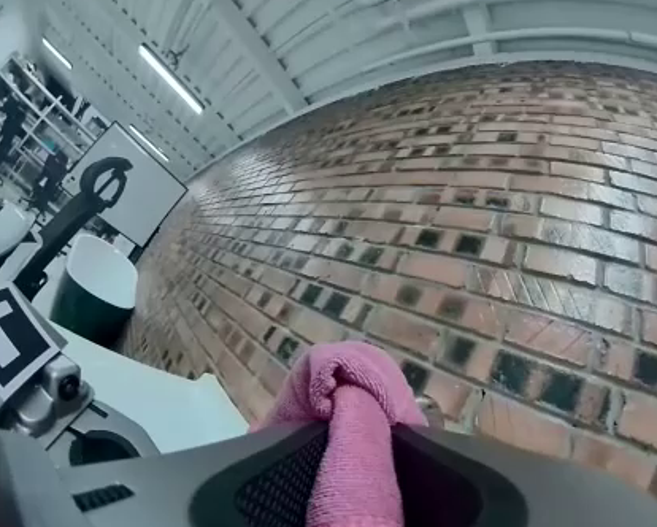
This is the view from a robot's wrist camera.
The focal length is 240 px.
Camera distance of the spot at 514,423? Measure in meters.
0.187

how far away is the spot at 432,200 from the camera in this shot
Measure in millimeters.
481

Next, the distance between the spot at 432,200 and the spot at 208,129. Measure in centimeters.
443.8

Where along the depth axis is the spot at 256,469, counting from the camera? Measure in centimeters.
5.3

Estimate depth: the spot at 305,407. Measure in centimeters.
9.6

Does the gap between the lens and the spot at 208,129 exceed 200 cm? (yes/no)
yes

